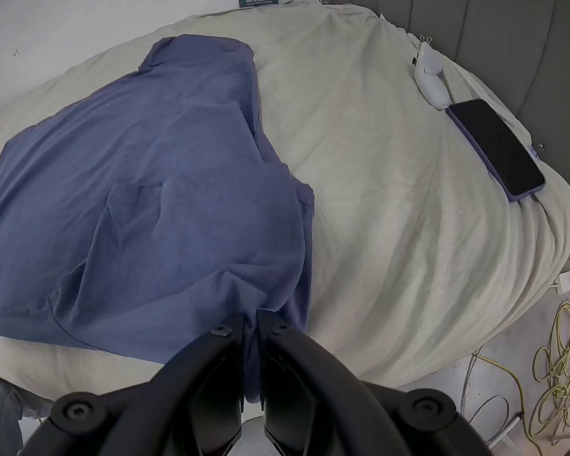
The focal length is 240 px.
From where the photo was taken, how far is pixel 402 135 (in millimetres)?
214

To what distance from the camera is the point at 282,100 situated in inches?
9.80

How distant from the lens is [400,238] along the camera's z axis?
16.0 cm

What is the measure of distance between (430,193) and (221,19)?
78.6 cm

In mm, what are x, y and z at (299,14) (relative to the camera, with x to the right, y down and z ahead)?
(60, -563, 463)

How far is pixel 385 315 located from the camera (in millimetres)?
137

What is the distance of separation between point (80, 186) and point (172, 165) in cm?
11.8

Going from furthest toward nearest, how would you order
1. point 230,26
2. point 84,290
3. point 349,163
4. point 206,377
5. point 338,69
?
1. point 230,26
2. point 338,69
3. point 349,163
4. point 84,290
5. point 206,377

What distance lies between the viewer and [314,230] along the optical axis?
0.168 m

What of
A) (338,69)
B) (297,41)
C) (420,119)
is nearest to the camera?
(420,119)

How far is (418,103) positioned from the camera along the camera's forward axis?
0.814 ft

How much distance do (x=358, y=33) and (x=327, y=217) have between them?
17.57 inches

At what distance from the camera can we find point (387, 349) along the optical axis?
0.418ft

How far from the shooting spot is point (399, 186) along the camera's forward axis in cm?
18.3

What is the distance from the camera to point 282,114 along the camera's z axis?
235 millimetres

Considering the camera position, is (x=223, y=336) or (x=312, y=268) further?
(x=312, y=268)

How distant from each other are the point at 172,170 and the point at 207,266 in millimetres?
99

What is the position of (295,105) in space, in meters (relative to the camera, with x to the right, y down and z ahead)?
(0.015, -0.135, 0.241)

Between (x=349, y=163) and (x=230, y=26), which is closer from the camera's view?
(x=349, y=163)

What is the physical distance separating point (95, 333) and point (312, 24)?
62.4cm

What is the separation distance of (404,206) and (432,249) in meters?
0.040

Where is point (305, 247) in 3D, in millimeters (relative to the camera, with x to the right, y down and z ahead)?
(14, 13, 155)

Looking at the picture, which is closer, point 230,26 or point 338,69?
point 338,69
